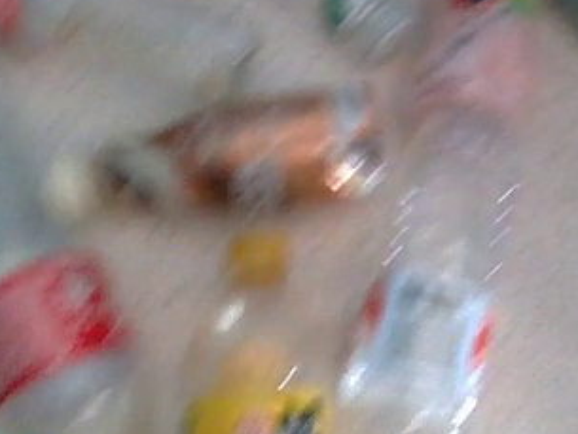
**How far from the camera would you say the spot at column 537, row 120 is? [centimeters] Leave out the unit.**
47.1

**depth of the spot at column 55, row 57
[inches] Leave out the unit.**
17.4

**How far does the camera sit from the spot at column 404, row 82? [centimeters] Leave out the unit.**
46.8

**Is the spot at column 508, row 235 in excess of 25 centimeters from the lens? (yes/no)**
Yes.

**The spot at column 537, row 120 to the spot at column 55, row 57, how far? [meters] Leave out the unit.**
0.296

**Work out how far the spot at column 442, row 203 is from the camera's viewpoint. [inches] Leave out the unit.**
16.1

